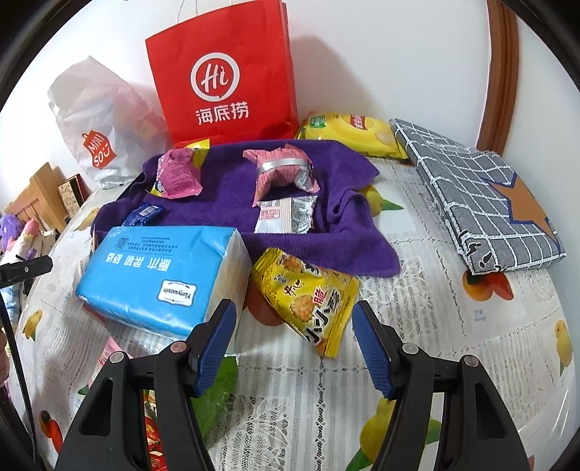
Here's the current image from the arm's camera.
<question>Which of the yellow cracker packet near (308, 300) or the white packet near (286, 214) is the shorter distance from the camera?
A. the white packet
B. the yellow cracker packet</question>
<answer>B.</answer>
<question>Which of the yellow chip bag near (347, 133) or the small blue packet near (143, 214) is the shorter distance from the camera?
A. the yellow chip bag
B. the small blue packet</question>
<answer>B.</answer>
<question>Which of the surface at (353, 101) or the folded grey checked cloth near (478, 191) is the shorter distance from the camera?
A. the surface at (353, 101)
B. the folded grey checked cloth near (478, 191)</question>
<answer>B.</answer>
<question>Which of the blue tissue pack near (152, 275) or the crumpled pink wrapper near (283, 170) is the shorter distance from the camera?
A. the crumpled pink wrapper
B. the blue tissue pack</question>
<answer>B.</answer>
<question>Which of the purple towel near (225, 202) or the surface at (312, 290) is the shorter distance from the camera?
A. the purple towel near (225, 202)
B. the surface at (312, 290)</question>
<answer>B.</answer>
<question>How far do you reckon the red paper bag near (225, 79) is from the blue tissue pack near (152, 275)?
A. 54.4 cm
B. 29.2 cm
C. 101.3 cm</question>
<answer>B.</answer>
